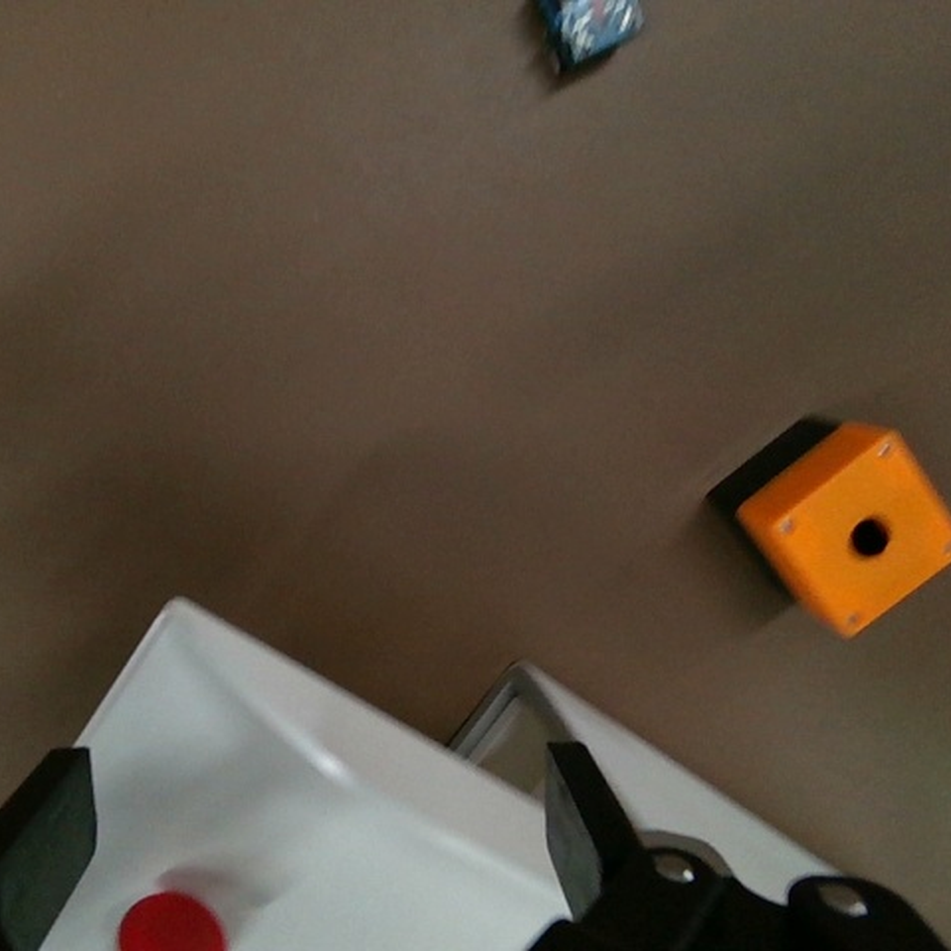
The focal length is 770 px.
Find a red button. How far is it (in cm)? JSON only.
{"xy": [171, 920], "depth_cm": 27.0}
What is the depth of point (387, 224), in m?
0.378
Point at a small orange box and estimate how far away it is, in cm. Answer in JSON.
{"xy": [852, 526], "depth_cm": 36.6}
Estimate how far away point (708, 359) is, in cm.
40.5
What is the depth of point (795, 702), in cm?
45.7
